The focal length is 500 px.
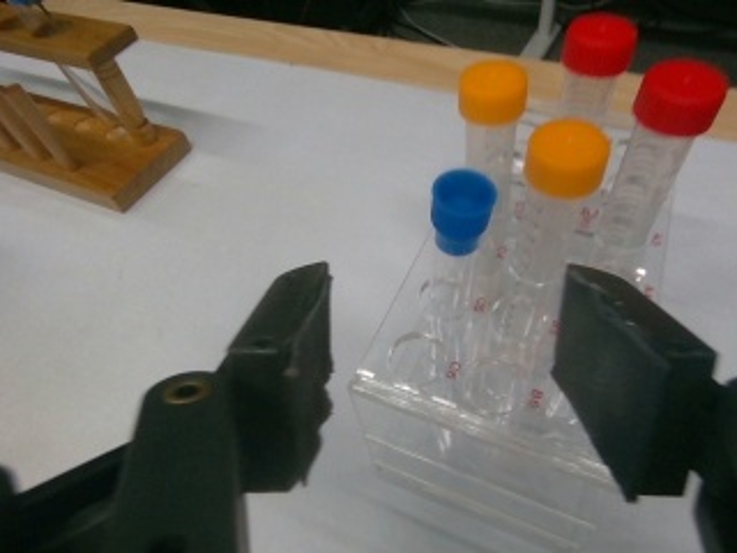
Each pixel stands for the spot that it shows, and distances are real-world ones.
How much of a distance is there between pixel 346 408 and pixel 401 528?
5.4 centimetres

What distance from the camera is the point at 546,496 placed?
16.9 cm

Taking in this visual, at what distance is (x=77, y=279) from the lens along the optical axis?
11.27 inches

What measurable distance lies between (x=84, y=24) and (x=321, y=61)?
203mm

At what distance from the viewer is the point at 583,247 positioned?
0.168 meters

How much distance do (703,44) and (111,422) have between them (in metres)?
1.804

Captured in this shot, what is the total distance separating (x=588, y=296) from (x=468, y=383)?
6.5 cm

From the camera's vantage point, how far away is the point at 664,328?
0.072 metres

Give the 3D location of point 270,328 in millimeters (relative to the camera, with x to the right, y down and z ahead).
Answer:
(-15, 8, 78)

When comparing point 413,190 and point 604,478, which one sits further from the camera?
point 413,190

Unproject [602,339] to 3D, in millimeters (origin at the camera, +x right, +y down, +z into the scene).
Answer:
(39, 11, 82)

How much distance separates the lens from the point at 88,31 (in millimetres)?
286

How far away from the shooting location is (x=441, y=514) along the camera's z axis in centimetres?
18.6

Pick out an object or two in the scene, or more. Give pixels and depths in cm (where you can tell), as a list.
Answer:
- clear rack (505, 445)
- counter (137, 300): 27.1 cm
- blue-capped tube (457, 247): 13.9 cm

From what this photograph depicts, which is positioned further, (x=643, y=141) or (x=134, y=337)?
(x=134, y=337)

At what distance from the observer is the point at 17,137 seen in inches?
12.63

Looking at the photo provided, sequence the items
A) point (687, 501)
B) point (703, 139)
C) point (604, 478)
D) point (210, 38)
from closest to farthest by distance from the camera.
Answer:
point (604, 478) → point (687, 501) → point (703, 139) → point (210, 38)

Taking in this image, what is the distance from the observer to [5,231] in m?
0.320
